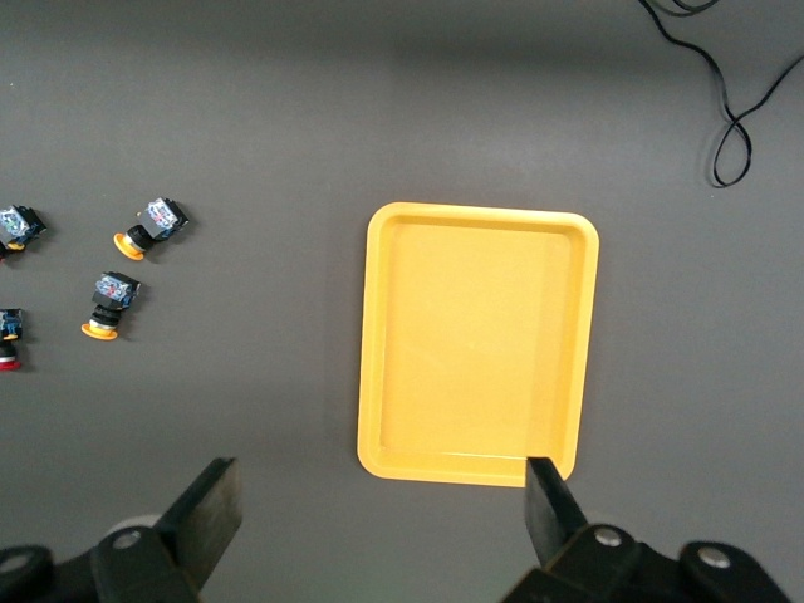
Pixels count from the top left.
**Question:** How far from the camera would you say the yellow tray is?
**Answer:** 586 mm

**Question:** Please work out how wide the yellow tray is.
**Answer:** 262 mm

